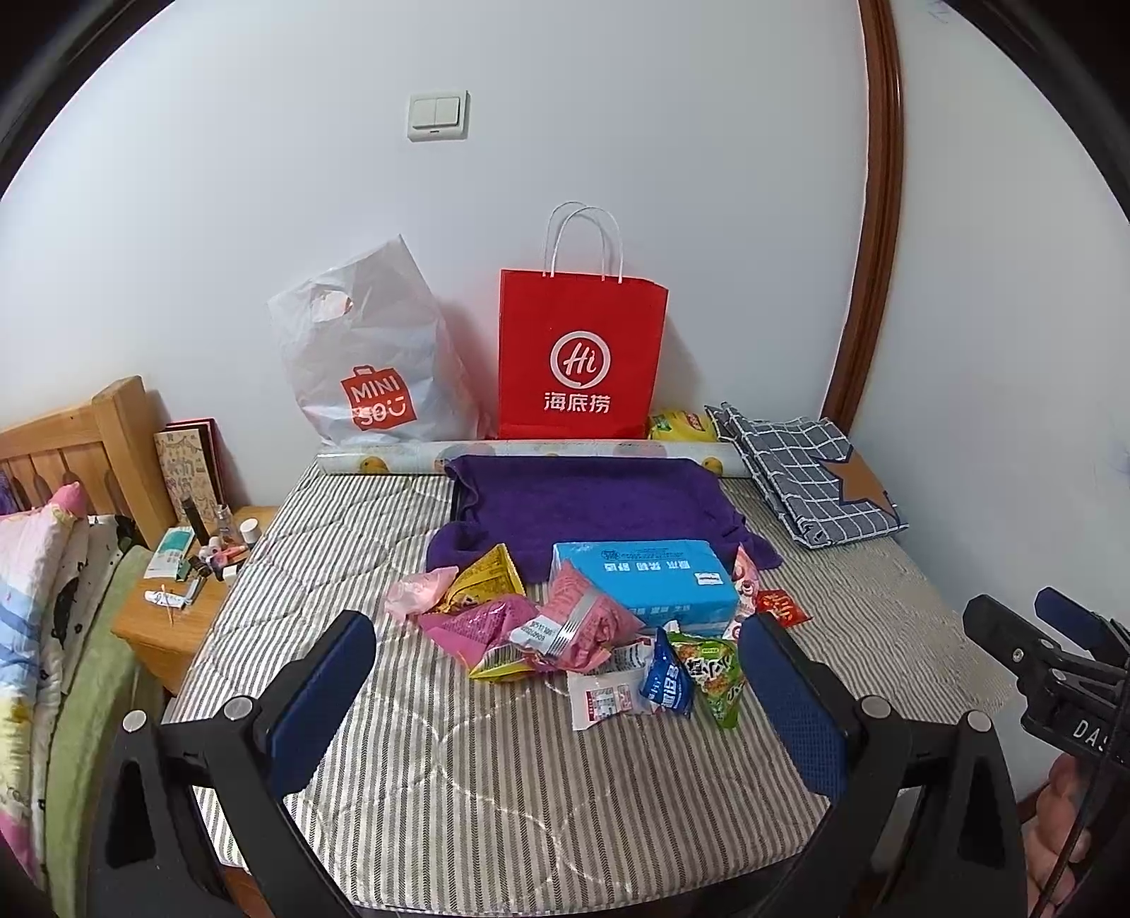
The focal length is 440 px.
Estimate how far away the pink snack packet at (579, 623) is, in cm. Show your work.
Physical size ≈ 6.1 cm
Edges: (547, 663), (604, 593)
Size in the image = √((604 − 547)² + (663 − 593)²) = 90 px
Depth = focal length × physical size / size in the image = 440 × 6.1 / 90 = 29.8 cm
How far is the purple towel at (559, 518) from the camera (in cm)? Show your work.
Physical size ≈ 33.6 cm
Edges: (453, 517), (743, 522)
Size in the image = √((743 − 453)² + (522 − 517)²) = 290 px
Depth = focal length × physical size / size in the image = 440 × 33.6 / 290 = 51.0 cm
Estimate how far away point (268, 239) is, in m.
0.497
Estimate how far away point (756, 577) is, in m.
0.408
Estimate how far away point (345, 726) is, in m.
0.263
